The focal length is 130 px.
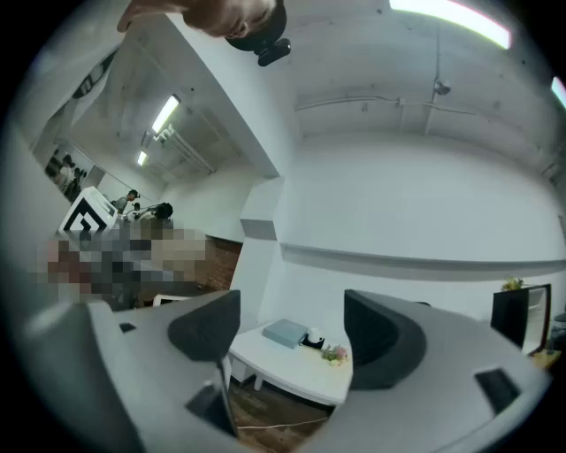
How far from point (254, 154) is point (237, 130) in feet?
0.892

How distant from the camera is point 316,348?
0.697 m

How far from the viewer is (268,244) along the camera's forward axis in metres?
1.244

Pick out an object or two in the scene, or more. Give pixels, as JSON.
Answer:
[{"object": "table", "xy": [292, 362]}]

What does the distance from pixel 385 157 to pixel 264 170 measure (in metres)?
1.334

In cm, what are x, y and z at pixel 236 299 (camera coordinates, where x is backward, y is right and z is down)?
(-8.4, -3.5, 5.2)

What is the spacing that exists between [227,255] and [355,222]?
1541 mm

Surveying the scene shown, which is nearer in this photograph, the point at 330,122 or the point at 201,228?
the point at 330,122

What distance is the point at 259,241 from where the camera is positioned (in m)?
1.302

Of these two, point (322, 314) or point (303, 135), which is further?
point (303, 135)

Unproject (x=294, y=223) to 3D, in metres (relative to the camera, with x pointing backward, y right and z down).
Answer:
(-1.253, 0.085, -0.025)

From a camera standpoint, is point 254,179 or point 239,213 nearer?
point 239,213

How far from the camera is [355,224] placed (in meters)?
1.029

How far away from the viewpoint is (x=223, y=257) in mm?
1673

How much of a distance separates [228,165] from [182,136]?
1296mm

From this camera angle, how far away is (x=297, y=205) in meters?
1.330

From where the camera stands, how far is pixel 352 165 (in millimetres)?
1282

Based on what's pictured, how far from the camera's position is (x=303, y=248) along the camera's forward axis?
121.6cm
